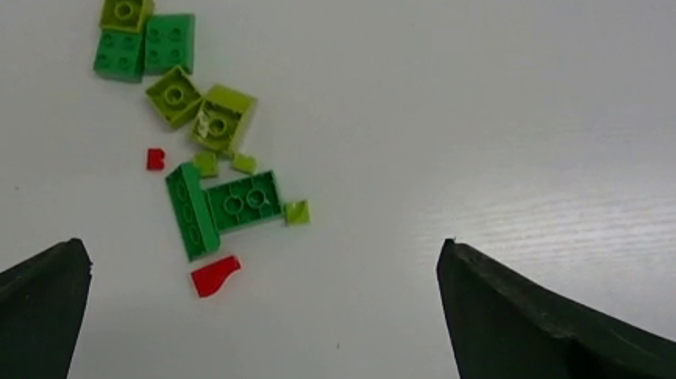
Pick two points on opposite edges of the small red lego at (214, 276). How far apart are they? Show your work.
Physical size: about 3.3 cm
Edges: (196, 286), (239, 264)
Apparent size = sqrt((239 - 196)^2 + (286 - 264)^2) = 48 px
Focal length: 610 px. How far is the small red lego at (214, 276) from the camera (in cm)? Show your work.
Depth = focal length * physical size / apparent size = 610 * 3.3 / 48 = 41.9 cm
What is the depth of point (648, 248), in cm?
40.1
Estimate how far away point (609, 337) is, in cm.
8.4
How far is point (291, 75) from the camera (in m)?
0.446
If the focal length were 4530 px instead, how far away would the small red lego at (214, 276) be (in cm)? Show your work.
Depth = focal length * physical size / apparent size = 4530 * 3.3 / 48 = 311.4 cm
